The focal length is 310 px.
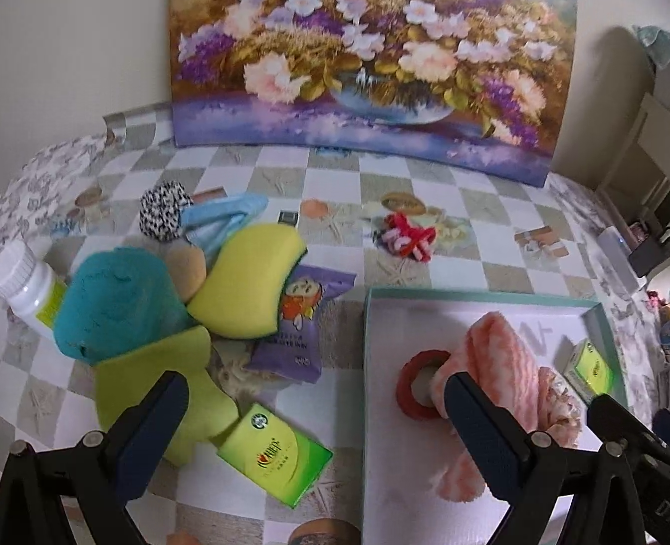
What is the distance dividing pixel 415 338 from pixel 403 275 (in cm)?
6.6

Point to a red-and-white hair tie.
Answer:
(405,238)

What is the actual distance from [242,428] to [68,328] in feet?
0.439

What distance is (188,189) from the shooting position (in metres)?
0.338

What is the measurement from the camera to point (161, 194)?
0.948ft

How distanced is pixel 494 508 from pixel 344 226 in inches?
11.94

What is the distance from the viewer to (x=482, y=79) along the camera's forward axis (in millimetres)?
327

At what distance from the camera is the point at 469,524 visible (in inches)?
6.20

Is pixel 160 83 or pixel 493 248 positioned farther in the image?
pixel 160 83

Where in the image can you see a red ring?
[406,381]

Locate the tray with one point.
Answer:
(368, 343)

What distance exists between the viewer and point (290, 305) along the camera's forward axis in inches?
8.88

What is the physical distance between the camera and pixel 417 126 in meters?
0.379

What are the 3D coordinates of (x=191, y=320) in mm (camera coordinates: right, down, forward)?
(-114, 38, 222)

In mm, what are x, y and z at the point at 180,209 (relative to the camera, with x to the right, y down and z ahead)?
(-151, -64, 270)

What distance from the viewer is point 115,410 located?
0.122 meters

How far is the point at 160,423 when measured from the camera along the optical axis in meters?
0.076

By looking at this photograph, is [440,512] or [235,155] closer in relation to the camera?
[440,512]

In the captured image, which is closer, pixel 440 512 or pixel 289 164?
pixel 440 512

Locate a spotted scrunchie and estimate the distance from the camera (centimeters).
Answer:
(163, 208), 27.0 centimeters

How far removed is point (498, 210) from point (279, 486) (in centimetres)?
39.2

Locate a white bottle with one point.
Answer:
(29, 283)
